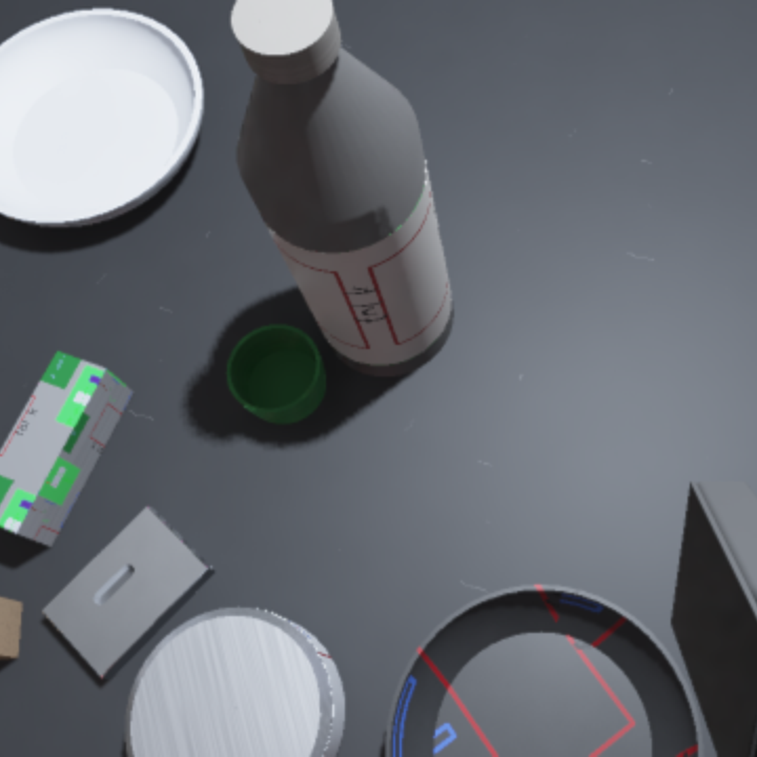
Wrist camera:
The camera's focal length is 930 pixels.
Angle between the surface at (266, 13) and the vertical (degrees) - 90 degrees
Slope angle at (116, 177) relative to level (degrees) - 0 degrees
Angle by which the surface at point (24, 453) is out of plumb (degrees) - 90 degrees
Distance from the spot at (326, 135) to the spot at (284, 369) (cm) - 18.3 centimeters
